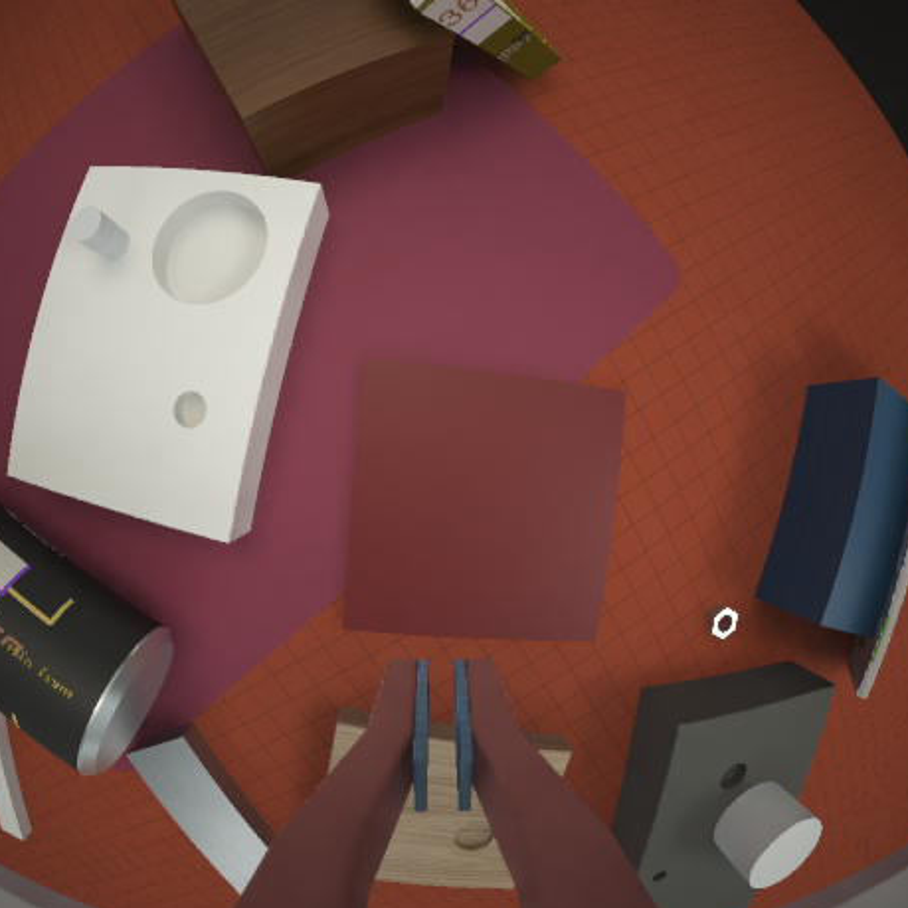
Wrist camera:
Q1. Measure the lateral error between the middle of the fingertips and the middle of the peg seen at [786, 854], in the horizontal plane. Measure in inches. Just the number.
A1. 7.8

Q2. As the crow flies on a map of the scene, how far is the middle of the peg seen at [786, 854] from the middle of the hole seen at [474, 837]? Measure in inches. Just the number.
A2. 5.1

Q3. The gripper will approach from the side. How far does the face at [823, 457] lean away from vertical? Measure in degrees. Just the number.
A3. 0

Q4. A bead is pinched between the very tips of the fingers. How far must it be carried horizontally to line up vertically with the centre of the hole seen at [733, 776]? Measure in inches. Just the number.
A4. 6.4

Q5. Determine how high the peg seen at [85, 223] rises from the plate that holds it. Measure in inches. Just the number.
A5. 0.8

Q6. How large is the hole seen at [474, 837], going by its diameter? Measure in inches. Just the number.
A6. 0.7

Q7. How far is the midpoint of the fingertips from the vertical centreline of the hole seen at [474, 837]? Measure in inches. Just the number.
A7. 4.8

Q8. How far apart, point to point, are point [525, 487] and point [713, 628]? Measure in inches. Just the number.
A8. 4.2

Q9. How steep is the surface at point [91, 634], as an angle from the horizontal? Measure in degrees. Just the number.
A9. 62

